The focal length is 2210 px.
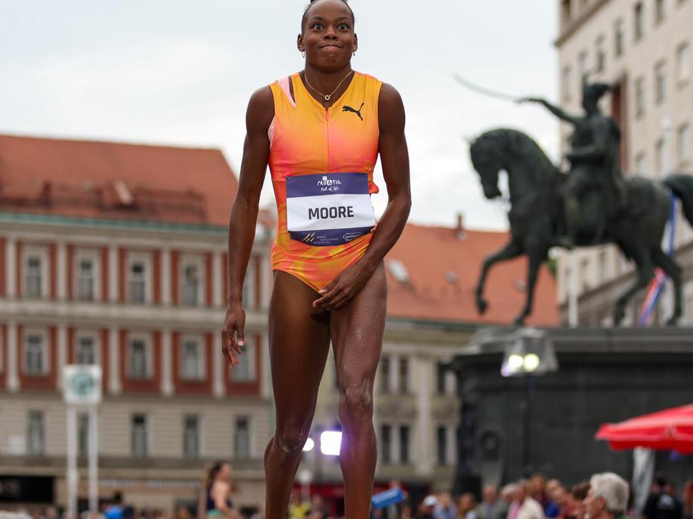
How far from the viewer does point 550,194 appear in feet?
117

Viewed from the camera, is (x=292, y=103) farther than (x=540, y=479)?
No

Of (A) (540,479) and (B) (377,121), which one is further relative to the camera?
(A) (540,479)

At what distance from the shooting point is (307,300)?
8008 mm

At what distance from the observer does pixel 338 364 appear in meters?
7.72

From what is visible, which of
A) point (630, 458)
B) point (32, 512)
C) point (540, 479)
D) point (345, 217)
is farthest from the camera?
point (32, 512)

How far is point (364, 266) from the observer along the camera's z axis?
784cm

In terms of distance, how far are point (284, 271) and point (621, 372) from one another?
28670mm

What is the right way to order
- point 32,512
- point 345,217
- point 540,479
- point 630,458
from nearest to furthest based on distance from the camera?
point 345,217 < point 540,479 < point 630,458 < point 32,512

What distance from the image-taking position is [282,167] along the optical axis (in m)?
8.08

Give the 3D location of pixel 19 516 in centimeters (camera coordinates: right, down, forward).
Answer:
(-267, 209, 1801)

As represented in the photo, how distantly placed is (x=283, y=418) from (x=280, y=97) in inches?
46.8

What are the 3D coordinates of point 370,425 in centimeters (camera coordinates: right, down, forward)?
(8, 59, 782)

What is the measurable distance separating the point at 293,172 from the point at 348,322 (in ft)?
1.96

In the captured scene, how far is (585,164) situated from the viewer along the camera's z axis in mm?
35831

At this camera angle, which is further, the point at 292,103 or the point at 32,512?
the point at 32,512

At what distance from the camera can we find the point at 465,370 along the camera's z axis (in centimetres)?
3725

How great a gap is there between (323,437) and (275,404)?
4.76ft

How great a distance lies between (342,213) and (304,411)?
0.77m

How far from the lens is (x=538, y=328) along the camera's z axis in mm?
35306

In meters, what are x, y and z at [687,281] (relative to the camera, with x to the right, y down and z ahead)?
(11.87, 0.76, 76.91)

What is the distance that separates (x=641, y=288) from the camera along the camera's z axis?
118 ft

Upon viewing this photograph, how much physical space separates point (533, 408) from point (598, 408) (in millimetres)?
1066
